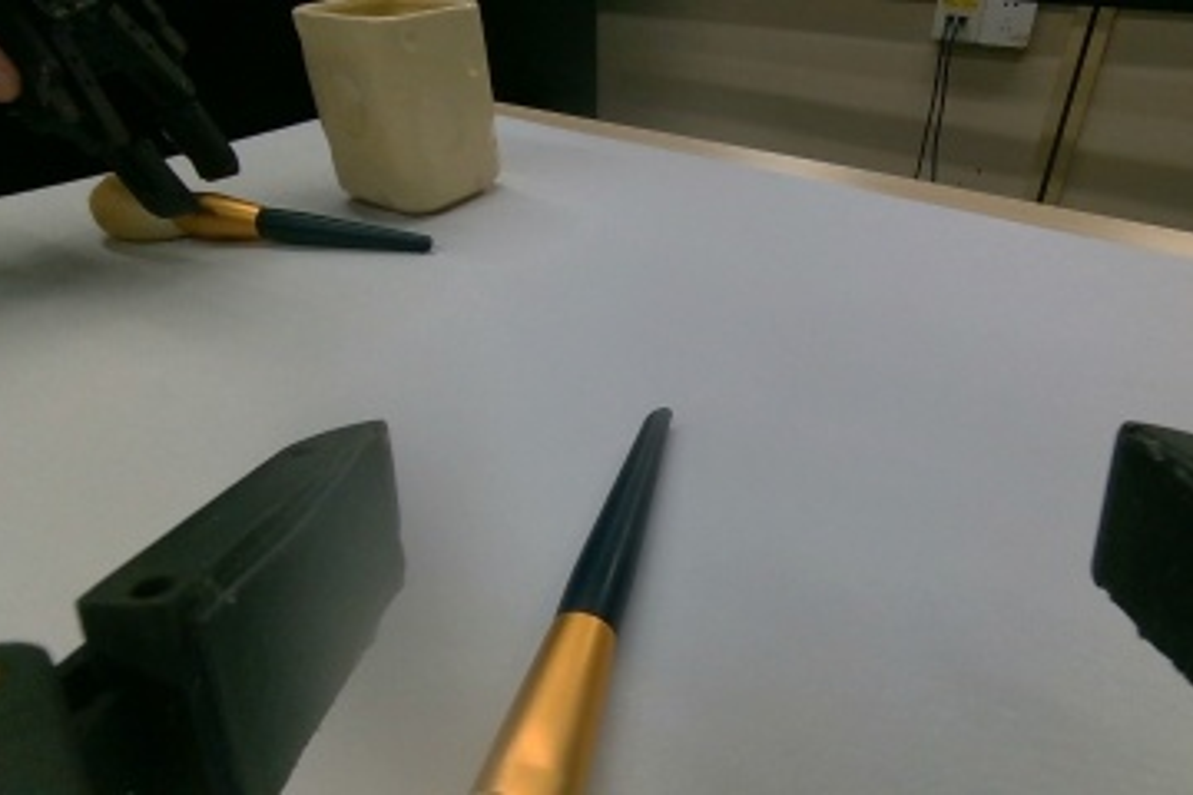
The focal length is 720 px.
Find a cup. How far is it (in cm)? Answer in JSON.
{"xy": [392, 51], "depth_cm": 37.5}
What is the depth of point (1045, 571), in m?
0.209
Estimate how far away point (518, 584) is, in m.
0.206
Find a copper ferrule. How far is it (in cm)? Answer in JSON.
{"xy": [545, 750], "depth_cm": 15.1}
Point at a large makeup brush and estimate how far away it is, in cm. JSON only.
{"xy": [230, 220], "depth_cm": 39.2}
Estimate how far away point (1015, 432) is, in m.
0.261
